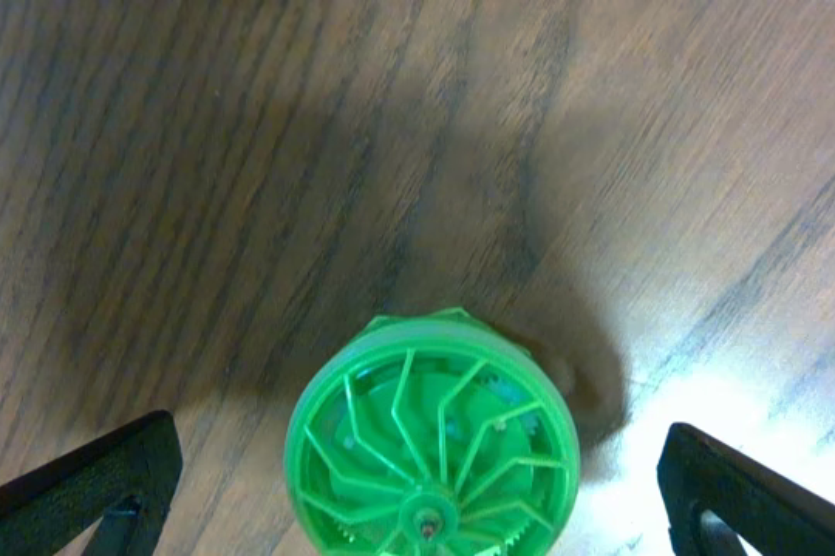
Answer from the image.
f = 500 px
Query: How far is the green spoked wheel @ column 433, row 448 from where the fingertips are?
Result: 1.5 centimeters
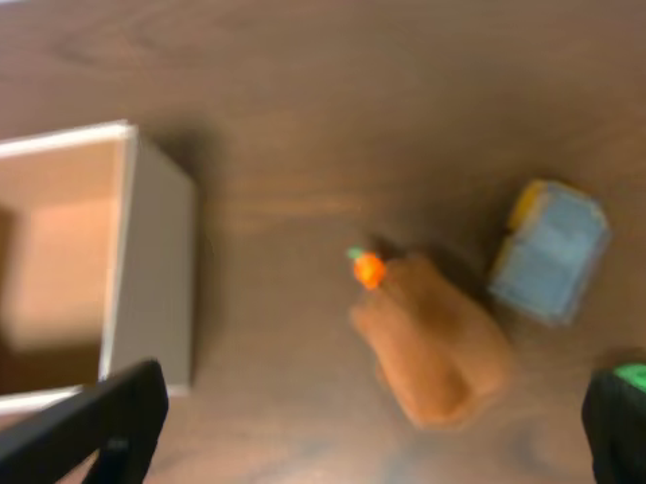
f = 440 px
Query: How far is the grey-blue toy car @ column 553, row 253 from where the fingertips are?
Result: 21.9 centimeters
